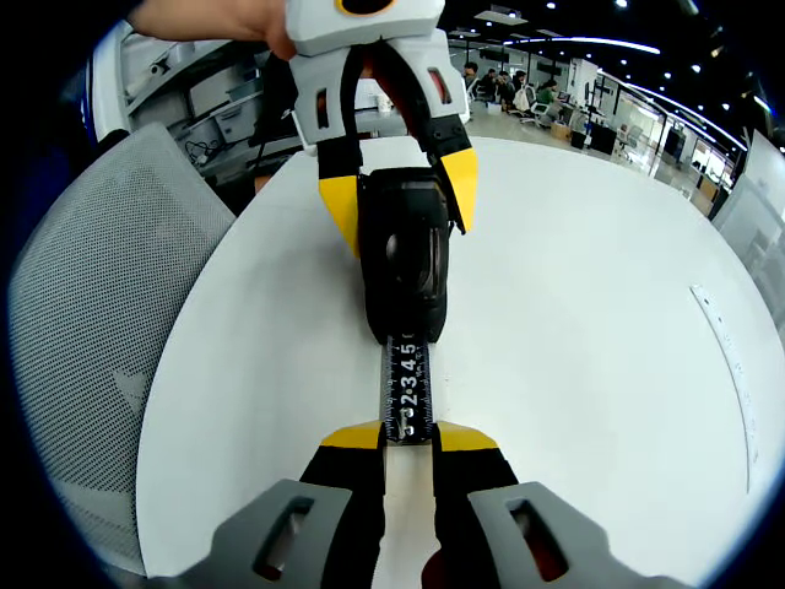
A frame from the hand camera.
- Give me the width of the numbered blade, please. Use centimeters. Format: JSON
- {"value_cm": 2.3}
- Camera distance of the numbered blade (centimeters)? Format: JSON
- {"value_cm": 12.8}
